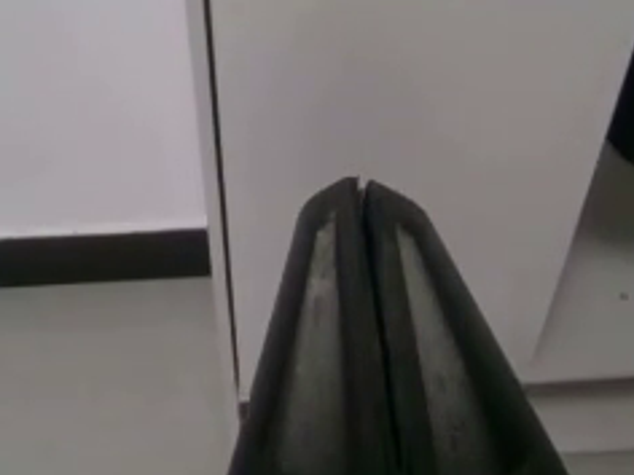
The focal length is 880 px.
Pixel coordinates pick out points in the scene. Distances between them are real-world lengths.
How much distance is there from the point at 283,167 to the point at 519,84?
14.2cm

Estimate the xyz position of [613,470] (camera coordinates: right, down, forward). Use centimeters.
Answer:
(27.3, 21.5, 82.2)

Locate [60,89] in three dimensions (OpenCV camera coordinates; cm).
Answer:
(-23.0, -13.3, 78.6)

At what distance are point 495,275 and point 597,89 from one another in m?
0.157

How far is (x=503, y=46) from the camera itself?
0.485 metres

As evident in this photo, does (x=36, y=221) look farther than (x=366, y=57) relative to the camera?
Yes

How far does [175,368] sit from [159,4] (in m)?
0.355

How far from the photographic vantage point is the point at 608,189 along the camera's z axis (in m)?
0.877

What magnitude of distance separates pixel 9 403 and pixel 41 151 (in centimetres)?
24.6

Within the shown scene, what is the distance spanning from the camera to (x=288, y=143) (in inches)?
20.07

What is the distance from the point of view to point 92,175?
860 millimetres

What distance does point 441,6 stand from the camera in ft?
1.512

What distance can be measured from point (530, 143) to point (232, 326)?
234 millimetres

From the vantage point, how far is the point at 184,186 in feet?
2.864

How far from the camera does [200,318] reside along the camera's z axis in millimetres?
916

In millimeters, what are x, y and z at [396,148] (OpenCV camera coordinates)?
(46, -53, 524)

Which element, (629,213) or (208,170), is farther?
(629,213)

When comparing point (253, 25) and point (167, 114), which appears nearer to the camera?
point (253, 25)

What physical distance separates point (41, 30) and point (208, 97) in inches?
13.32

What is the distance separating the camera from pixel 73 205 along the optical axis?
88.0cm

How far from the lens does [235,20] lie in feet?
1.466
